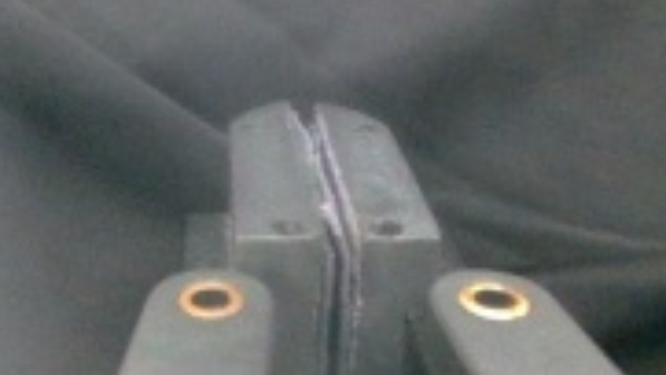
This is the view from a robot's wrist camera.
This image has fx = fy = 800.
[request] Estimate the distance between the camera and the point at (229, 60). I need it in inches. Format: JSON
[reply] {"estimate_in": 5.8}
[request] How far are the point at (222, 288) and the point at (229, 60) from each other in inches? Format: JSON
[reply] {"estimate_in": 3.3}
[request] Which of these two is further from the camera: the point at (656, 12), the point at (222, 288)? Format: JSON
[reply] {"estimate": "point at (656, 12)"}
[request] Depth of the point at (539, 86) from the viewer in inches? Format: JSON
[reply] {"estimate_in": 5.4}
